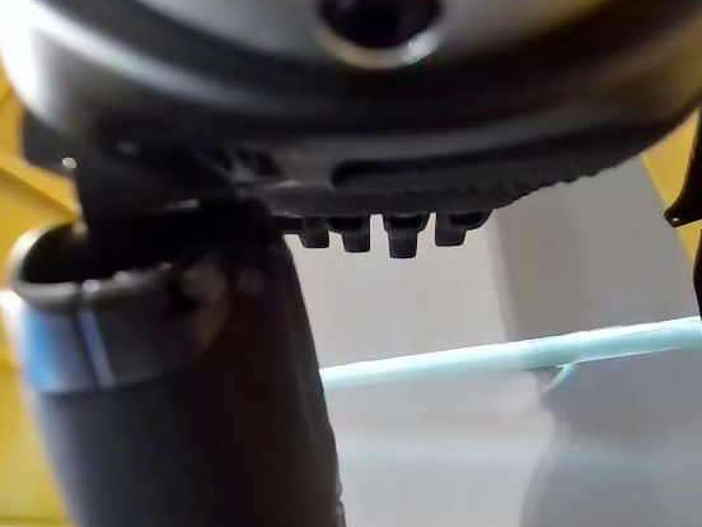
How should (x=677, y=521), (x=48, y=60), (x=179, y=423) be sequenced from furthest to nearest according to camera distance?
(x=677, y=521), (x=48, y=60), (x=179, y=423)

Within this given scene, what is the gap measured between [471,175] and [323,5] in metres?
0.046

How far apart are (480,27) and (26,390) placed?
0.329 ft

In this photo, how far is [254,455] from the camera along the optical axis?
55mm

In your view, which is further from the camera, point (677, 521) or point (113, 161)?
point (677, 521)

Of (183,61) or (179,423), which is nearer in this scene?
(179,423)

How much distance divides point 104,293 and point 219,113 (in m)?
0.053

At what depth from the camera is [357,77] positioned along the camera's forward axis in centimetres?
8.5

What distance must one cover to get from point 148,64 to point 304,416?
2.99 inches

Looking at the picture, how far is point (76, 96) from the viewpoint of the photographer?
7.7 cm

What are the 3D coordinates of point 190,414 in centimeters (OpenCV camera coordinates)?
(-2.1, 2.0, 5.0)

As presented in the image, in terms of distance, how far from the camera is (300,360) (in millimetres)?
64

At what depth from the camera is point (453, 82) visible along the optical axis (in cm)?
8.4

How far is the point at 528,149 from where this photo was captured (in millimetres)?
77

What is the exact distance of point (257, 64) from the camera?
3.30 inches

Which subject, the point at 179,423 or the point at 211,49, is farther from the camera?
the point at 211,49

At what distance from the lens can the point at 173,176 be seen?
61 mm

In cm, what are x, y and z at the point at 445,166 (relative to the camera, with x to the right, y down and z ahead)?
(2.1, -2.2, 8.7)

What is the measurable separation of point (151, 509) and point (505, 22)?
107 mm

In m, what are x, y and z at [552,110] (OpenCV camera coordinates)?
(0.030, -0.023, 0.058)

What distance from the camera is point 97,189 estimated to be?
6.1 cm

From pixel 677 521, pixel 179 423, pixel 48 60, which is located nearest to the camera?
pixel 179 423
